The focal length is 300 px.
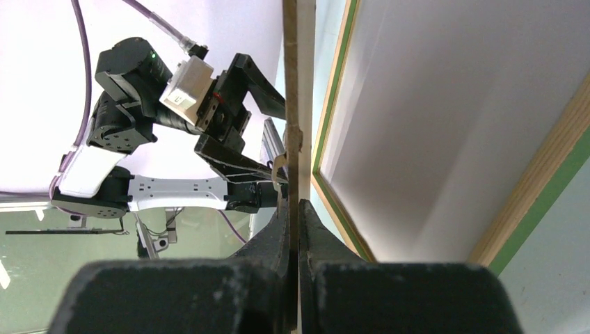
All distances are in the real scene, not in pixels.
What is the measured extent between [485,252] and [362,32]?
0.294 meters

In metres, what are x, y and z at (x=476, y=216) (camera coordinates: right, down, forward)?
(0.139, 0.038, 0.231)

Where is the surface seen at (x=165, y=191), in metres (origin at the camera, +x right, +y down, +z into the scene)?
(-0.273, 0.047, 0.619)

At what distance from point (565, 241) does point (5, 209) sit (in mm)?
1222

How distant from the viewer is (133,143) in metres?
0.412

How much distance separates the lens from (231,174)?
0.378m

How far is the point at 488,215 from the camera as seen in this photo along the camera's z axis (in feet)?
0.728

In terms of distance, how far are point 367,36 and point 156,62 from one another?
0.260m

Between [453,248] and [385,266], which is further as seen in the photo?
[453,248]

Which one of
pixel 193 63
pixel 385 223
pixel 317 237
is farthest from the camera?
pixel 385 223

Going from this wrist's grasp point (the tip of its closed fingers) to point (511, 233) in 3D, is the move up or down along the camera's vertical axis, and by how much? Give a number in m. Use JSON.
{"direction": "down", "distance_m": 0.028}

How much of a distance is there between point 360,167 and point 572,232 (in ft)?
0.766

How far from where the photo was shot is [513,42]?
20.2 cm

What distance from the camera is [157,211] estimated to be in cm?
102.3

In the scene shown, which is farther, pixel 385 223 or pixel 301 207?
pixel 385 223

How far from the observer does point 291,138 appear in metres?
0.096

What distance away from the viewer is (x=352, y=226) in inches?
16.39

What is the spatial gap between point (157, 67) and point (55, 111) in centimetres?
62.6

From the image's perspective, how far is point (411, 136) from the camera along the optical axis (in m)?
0.299

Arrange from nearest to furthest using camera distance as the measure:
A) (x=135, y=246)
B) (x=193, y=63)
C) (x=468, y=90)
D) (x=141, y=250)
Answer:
(x=468, y=90) < (x=193, y=63) < (x=141, y=250) < (x=135, y=246)

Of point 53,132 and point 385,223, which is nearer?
point 385,223

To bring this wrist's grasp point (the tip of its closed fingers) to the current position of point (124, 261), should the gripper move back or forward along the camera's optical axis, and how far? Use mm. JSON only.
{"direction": "back", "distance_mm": 115}

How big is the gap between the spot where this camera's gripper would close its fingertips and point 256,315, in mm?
115

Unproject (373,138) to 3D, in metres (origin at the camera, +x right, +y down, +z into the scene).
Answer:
(0.092, -0.037, 0.364)

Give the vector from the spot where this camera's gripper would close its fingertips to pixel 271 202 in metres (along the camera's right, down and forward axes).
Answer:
(-0.060, 0.062, 0.553)

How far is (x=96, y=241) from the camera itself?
1.044 m

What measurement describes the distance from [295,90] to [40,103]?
3.094 feet
